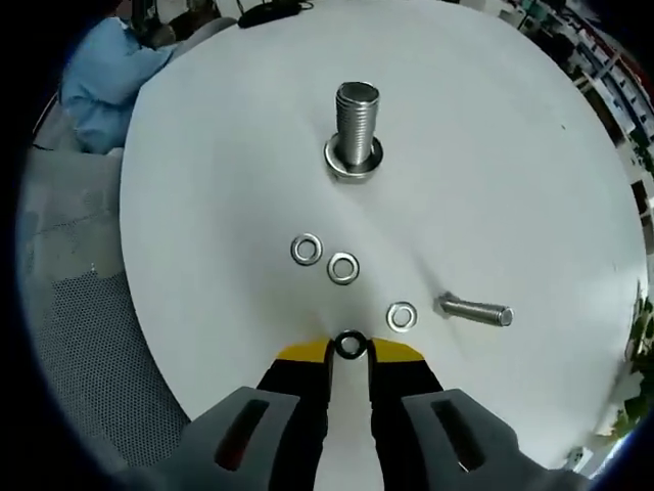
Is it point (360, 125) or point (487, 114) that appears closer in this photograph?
point (360, 125)

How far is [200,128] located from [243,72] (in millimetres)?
86

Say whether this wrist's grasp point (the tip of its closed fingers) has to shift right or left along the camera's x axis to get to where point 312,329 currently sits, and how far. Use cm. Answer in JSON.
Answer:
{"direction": "left", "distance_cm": 3.0}

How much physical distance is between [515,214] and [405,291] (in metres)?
0.12

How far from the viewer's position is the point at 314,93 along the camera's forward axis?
0.498 feet

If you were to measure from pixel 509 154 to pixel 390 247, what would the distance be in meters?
0.15

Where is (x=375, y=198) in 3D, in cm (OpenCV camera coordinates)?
(2.0, -2.9, 13.5)

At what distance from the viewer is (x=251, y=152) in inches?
5.57

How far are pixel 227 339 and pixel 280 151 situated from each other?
5.34 inches

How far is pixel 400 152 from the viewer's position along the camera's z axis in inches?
5.54

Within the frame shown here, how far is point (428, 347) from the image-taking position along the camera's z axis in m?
0.12

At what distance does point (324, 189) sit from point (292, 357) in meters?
0.10

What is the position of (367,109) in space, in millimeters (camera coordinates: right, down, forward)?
(10, -58, 80)

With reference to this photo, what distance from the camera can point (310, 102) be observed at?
15.0cm

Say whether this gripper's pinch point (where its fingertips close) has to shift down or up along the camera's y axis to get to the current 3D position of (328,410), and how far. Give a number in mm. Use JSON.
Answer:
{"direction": "down", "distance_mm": 55}

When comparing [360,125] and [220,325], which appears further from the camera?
[220,325]

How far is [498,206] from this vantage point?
135 mm

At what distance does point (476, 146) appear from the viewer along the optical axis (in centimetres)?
14.4

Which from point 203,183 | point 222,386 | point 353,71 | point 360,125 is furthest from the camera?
point 353,71

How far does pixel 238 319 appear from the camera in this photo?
12.2cm

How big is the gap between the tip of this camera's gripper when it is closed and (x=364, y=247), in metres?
0.05

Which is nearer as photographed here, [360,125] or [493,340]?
[360,125]

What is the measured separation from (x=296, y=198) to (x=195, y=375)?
0.16 metres

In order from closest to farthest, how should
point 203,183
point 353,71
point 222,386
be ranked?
point 222,386 → point 203,183 → point 353,71

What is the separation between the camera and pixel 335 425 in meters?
0.11

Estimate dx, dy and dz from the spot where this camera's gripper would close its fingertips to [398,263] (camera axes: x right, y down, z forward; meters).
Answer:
(0.022, -0.044, 0.000)

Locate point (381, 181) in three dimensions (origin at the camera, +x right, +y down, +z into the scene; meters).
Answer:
(0.025, -0.041, 0.137)
